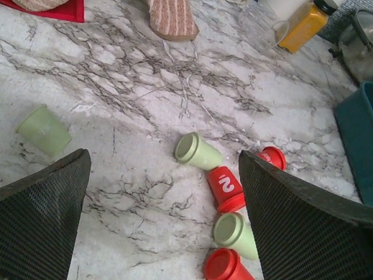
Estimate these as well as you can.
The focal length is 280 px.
Edge to edge, the green capsule @ (45,130) spans 3.8 centimetres.
